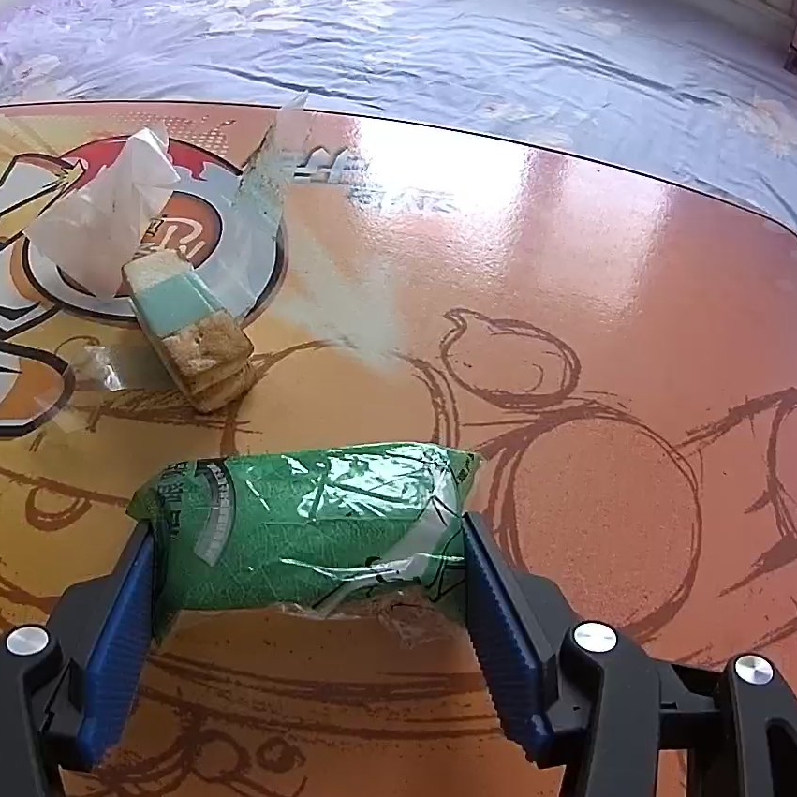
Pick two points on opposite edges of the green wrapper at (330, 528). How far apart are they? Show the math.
True size ≈ 5.9 cm
Endpoints: (158, 550), (460, 513)
Size in pixels = √((460 - 158)² + (550 - 513)²) = 304 px
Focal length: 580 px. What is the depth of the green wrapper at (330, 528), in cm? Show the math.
Depth = focal length · true size / size in pixels = 580 · 5.9 / 304 = 11.3 cm
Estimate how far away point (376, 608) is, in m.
0.10
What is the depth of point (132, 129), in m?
0.25
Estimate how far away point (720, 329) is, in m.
0.16
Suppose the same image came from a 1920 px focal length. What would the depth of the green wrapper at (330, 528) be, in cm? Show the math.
Depth = focal length · true size / size in pixels = 1920 · 5.9 / 304 = 37.3 cm
